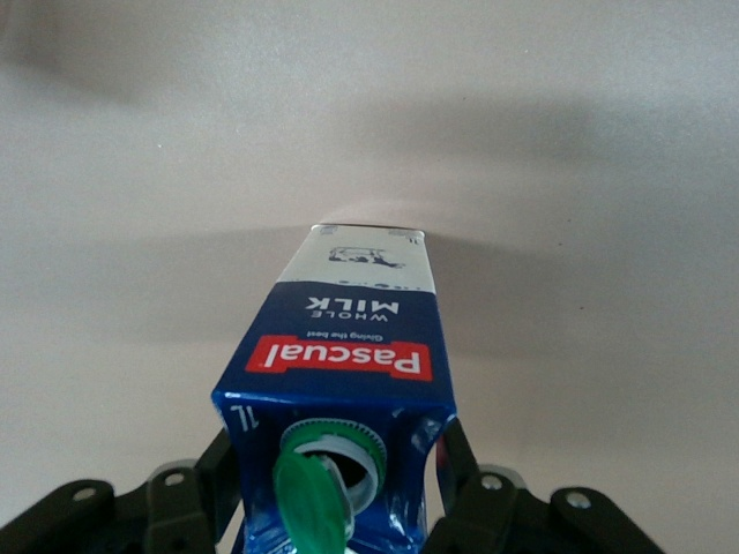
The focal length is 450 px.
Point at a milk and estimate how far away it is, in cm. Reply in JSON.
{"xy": [348, 335], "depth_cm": 15.7}
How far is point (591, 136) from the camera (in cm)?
27.3
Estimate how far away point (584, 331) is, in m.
0.32
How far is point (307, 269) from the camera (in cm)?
21.6
